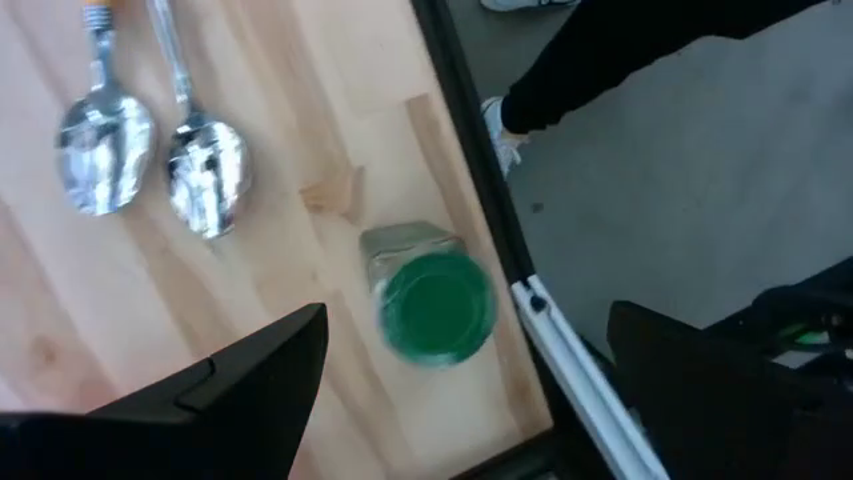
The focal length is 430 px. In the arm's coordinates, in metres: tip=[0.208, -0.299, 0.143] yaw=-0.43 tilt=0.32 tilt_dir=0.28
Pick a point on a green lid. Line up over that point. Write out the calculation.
Green lid: at (436, 322)
Going straight down, the gripper lands at: (428, 279)
Offset right in the picture ≈ 0.003 m
Offset up in the picture ≈ -0.015 m
Picture right, in the arm's axes = (cos(yaw), sin(yaw)) = (cos(-0.43), sin(-0.43)) = (0.909, -0.417)
Picture up, in the arm's axes = (-sin(yaw), cos(yaw)) = (0.417, 0.909)
Move = offset right × picture right + offset up × picture up = 0.003 × (0.909, -0.417) + (-0.015) × (0.417, 0.909) = (-0.004, -0.015) m
Goal = tip + move = (0.208, -0.299) + (-0.004, -0.015) = (0.204, -0.314) m
Distance to move = √((-0.004)² + (-0.015)²) = 0.016 m
Already lined up (within 0.02 m)? 0.016 < 0.02, so yes
